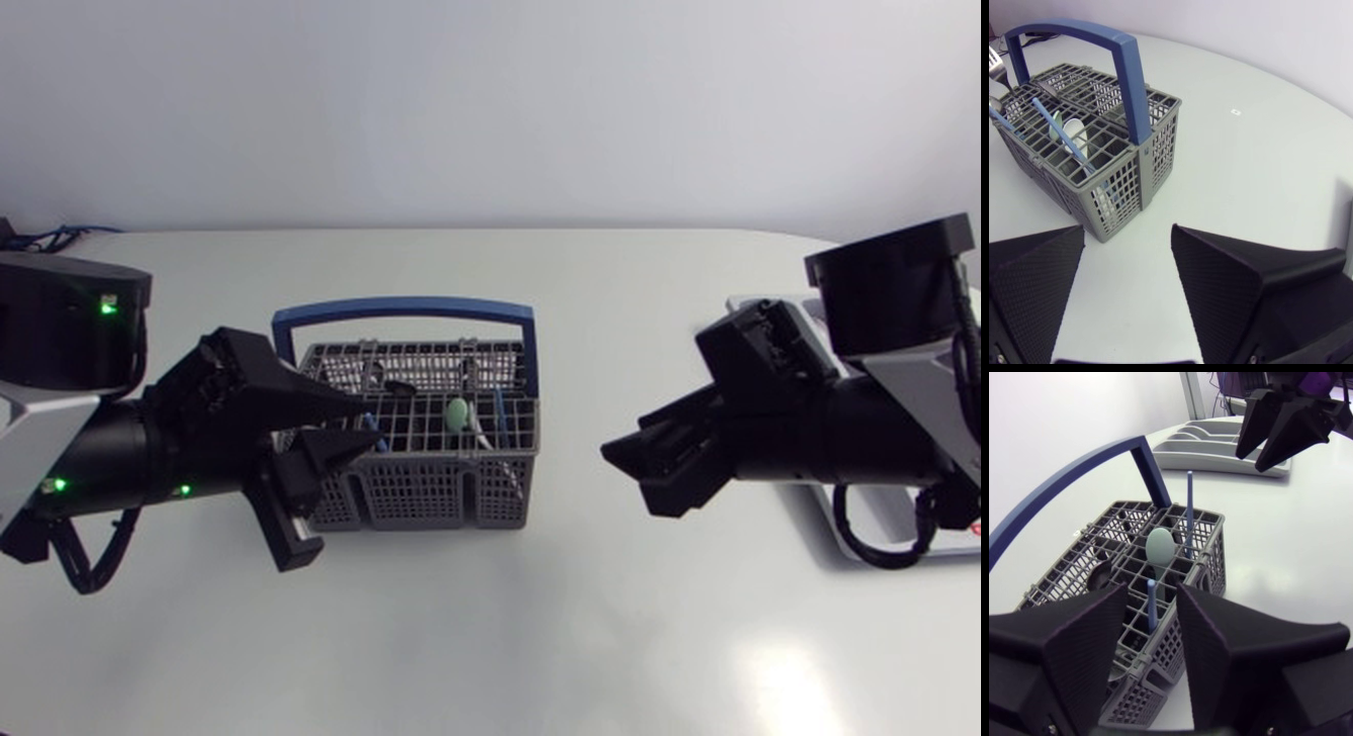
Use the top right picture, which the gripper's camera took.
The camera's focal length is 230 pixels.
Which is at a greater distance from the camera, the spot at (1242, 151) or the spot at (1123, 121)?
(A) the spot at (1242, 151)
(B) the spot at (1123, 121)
A
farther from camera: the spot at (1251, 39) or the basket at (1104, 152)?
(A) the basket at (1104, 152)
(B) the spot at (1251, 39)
B
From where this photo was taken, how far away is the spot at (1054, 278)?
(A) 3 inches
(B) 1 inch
A
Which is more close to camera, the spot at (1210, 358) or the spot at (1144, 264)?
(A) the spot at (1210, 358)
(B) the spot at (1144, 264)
A
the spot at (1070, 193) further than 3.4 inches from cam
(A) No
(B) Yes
B
